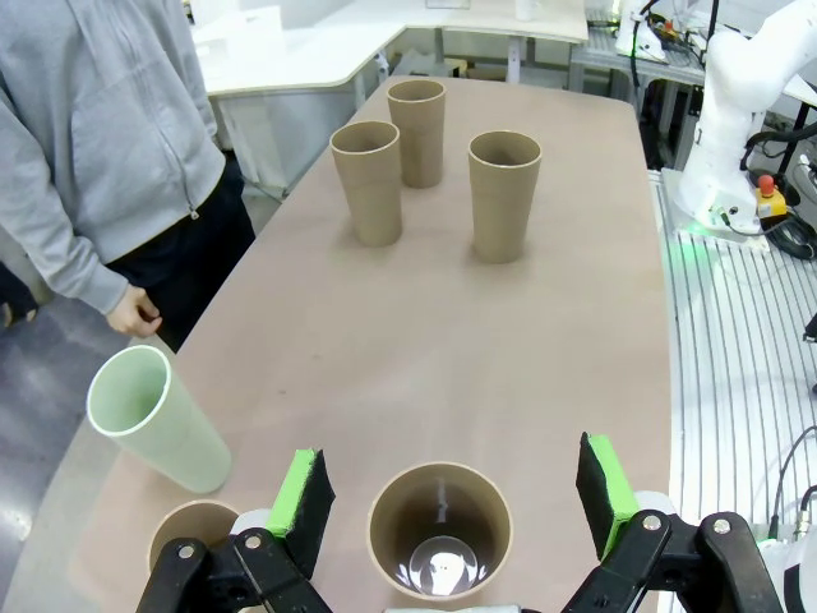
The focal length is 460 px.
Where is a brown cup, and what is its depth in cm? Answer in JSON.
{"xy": [494, 204], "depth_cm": 52.2}
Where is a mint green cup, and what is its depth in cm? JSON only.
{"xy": [180, 452], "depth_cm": 35.6}
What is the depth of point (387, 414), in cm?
47.4
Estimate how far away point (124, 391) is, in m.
0.359
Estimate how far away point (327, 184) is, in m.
0.765
